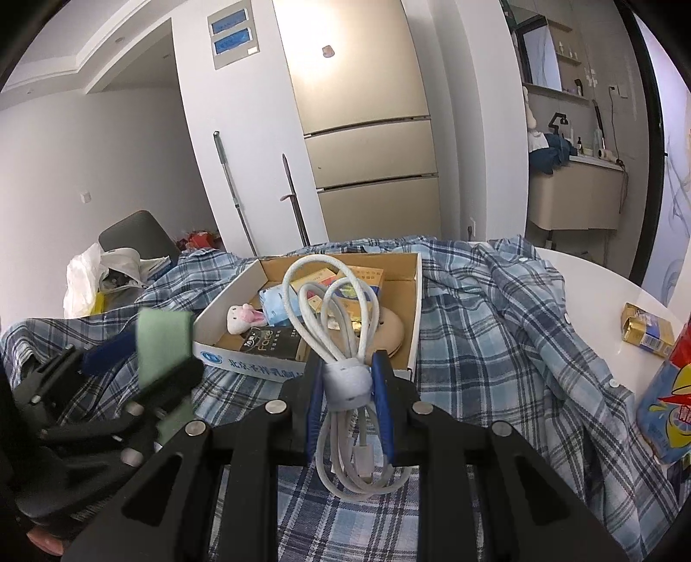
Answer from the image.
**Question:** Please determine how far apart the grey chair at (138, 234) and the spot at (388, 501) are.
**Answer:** approximately 119.5 centimetres

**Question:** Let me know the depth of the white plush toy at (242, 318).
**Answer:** approximately 29.8 centimetres

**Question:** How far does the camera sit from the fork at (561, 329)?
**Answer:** I don't see any fork in this image.

